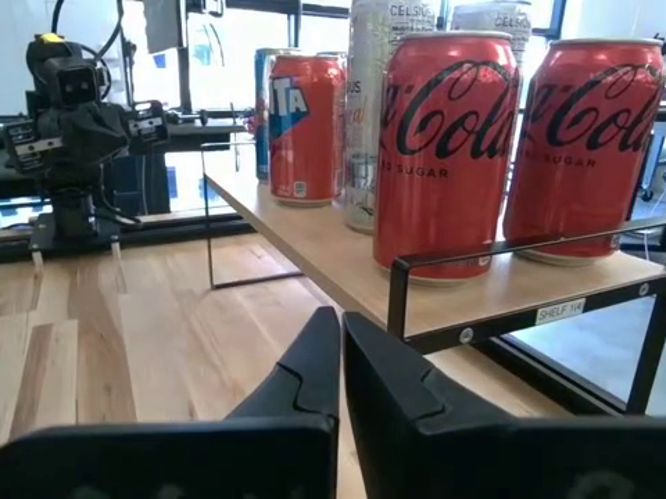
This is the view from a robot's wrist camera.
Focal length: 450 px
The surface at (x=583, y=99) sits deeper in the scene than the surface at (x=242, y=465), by 203 millimeters.
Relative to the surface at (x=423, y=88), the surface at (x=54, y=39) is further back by 318 millimeters.
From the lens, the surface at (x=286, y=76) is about 355 millimeters away.
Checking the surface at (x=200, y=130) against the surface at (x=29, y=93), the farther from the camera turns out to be the surface at (x=200, y=130).
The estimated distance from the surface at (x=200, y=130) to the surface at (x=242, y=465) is 1155 millimeters.
